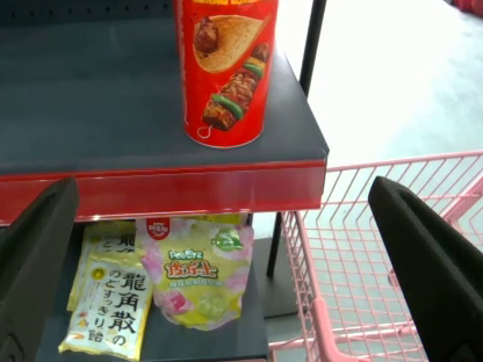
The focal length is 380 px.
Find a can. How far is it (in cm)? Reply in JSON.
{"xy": [225, 22], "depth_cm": 22.6}
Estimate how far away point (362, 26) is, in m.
2.50
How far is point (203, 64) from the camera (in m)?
0.25
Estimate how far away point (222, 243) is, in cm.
54.7
